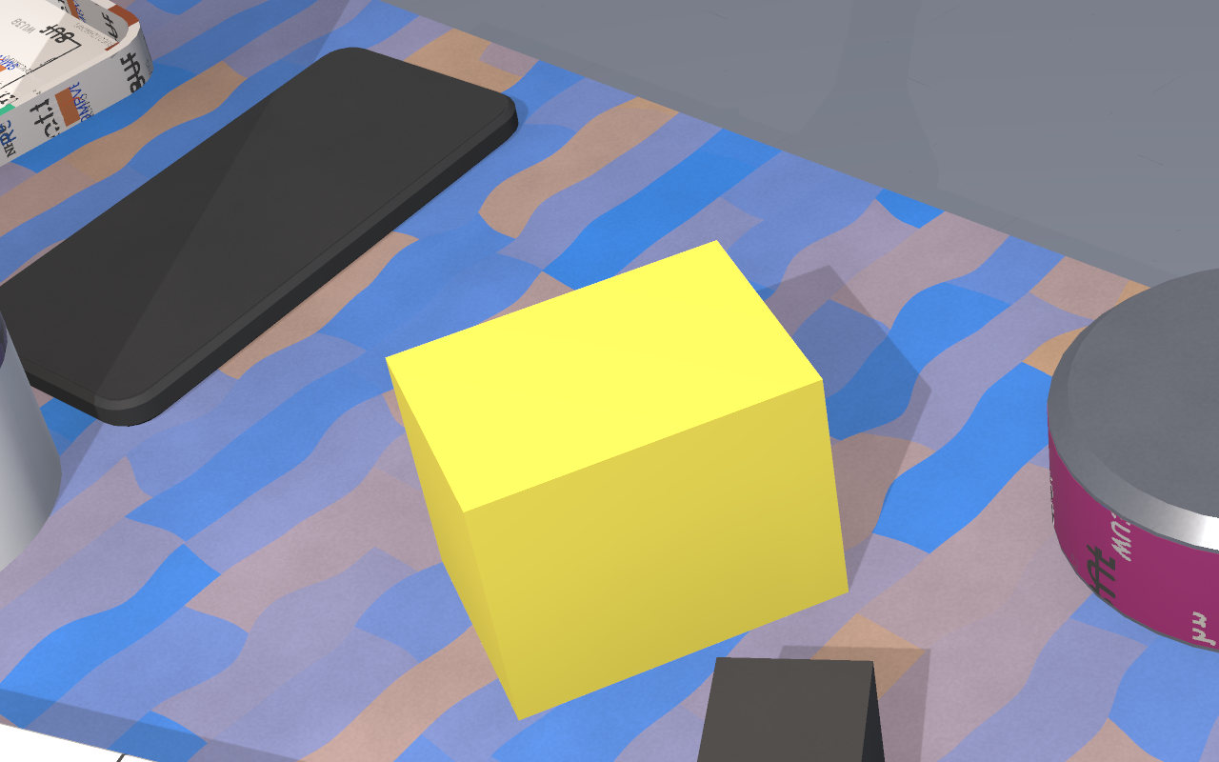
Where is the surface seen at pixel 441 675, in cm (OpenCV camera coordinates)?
(-3.4, 6.0, 46.2)

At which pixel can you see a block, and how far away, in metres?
(624, 474), 0.423 metres

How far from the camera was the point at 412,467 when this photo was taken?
1.685ft

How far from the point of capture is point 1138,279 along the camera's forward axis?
6.011 ft

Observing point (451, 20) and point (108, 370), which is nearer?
point (108, 370)

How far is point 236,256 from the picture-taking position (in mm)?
574

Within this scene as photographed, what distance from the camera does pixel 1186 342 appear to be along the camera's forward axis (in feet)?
1.484

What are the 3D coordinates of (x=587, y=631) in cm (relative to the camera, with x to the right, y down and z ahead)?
(-0.4, 4.9, 44.2)

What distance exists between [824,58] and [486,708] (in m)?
1.757

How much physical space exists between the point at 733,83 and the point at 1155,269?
0.486 meters

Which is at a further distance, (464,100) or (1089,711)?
(464,100)

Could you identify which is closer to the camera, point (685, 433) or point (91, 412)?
point (685, 433)

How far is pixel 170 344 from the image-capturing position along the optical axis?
55.0 cm

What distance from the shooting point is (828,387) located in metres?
0.513

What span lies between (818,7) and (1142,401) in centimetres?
182.9

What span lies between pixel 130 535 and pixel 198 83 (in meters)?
0.192

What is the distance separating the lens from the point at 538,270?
56.4 cm

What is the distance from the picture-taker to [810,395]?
16.87 inches
